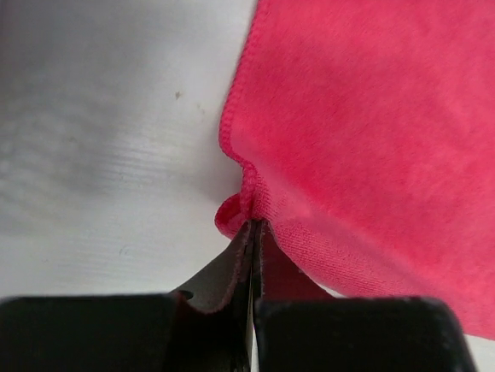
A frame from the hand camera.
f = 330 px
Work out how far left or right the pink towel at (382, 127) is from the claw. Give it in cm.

right by 6.5 cm

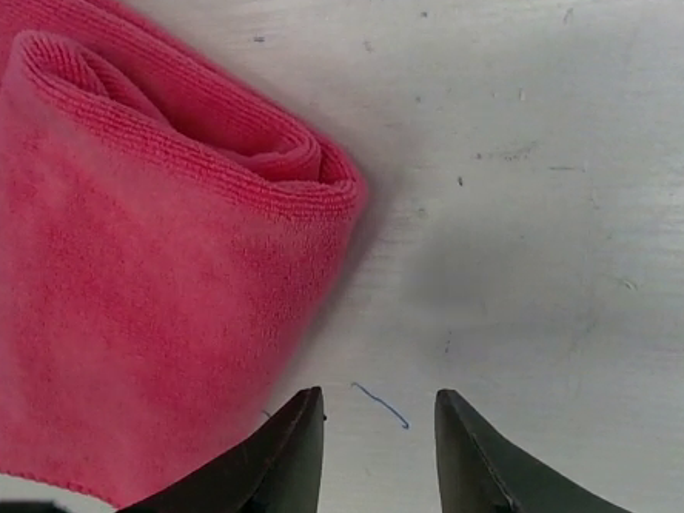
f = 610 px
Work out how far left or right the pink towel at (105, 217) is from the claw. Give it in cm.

left by 6.8 cm

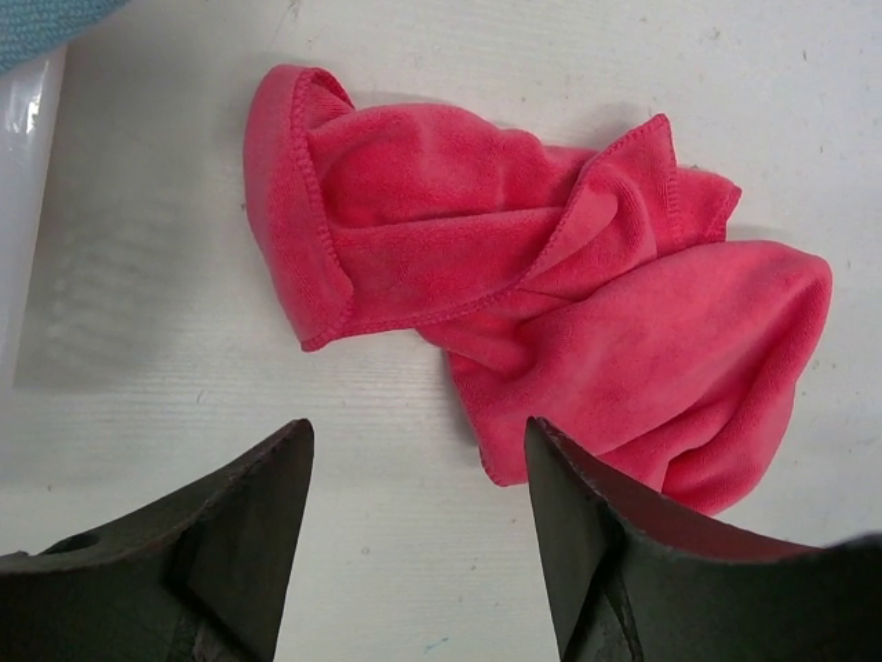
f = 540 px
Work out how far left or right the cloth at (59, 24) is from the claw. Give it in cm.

left by 7.9 cm

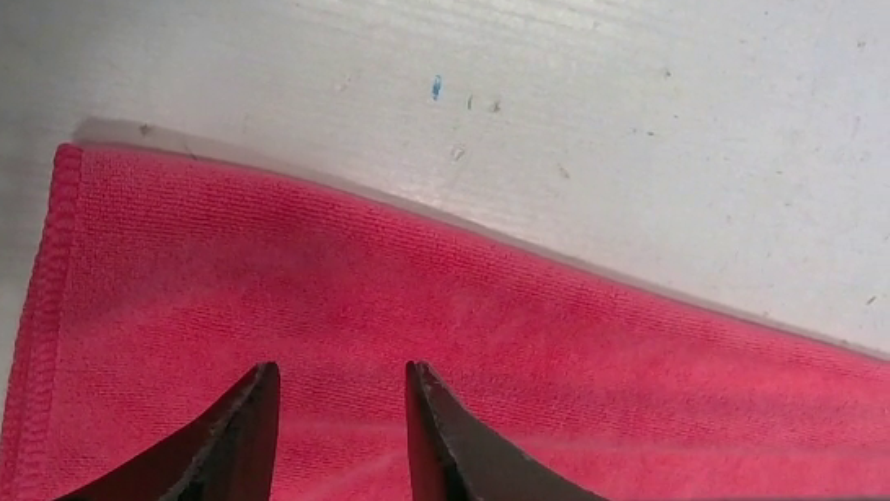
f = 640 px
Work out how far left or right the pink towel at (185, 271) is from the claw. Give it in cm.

left by 3.9 cm

